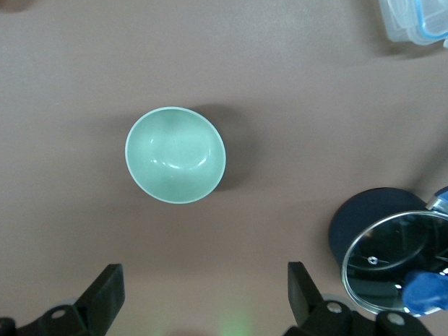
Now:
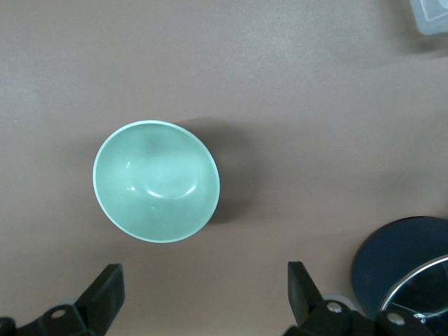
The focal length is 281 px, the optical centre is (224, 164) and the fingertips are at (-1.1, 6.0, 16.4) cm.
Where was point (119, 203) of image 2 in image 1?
[144, 172]
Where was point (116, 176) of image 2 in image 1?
[142, 151]
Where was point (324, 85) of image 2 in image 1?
[311, 80]
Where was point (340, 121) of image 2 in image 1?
[323, 109]
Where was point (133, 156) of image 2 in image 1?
[155, 135]
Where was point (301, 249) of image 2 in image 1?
[288, 213]
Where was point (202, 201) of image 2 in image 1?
[211, 172]
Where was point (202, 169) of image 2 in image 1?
[211, 146]
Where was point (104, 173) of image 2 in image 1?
[133, 148]
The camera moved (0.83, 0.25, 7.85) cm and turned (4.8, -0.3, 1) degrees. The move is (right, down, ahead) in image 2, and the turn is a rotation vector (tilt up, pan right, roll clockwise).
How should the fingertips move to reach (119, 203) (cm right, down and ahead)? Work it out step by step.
In image 1: (144, 172)
Lens distortion: small
Without the rotation = (144, 172) rotated by (-4.8, 0.3, -1) degrees = (145, 197)
Shift in x = 145 - 119 = 26 px
Pixels from centre = 145 - 224 = -79 px
Depth = (focal length * move right - pixels from centre * move ahead) / shift = (281 * 0.83 - (-79) * 7.85) / 26 = (233.23 - (-620.15)) / 26 = 853.38 / 26 = 32.8 cm
Right of the camera ≈ -12.4 cm
Down from the camera ≈ 4.6 cm
Offset = (right, down, depth) - fingertips = (-12.4, 4.6, 32.8) - (-1.1, 6.0, 16.4) = (-11.3, -1.4, 16.4) cm
Would the fingertips close on that exact spot? no
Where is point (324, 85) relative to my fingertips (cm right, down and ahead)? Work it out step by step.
In image 1: (311, 80)
Lens distortion: small
Without the rotation = (311, 80) rotated by (-4.8, 0.3, -1) degrees = (309, 103)
Shift in y = 103 - 85 = 18 px
Pixels from centre = 103 - 164 = -61 px
Depth = (focal length * move down - pixels from centre * move ahead) / shift = (281 * 0.25 - (-61) * 7.85) / 18 = (70.25 - (-478.85)) / 18 = 549.1 / 18 = 30.5 cm
Right of the camera = (x - centre x) * depth / focal length = (324 - 224) * 30.5 / 281 = 10.9 cm
Down from the camera = (y - centre y) * depth / focal length = (85 - 164) * 30.5 / 281 = -8.6 cm
Offset = (right, down, depth) - fingertips = (10.9, -8.6, 30.5) - (-1.1, 6.0, 16.4) = (12.0, -14.6, 14.1) cm
Would the fingertips close on that exact spot? no
